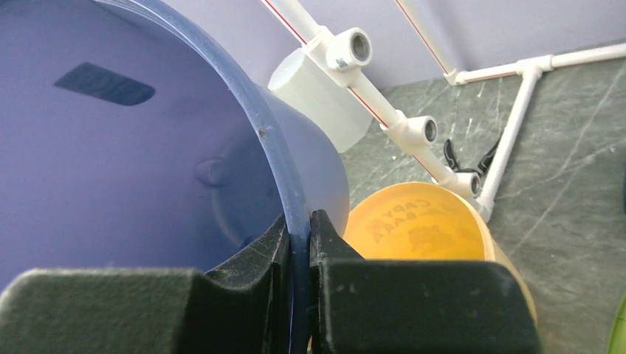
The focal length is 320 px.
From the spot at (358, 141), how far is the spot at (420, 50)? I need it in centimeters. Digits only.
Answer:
31.1
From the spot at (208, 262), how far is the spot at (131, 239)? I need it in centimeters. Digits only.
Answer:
6.4
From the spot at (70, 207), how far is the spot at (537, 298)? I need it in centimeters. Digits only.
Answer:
59.6
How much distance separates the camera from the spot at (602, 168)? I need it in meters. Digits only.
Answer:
0.512
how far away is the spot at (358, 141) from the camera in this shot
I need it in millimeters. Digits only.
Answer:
1000
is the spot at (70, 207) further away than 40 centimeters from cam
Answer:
no
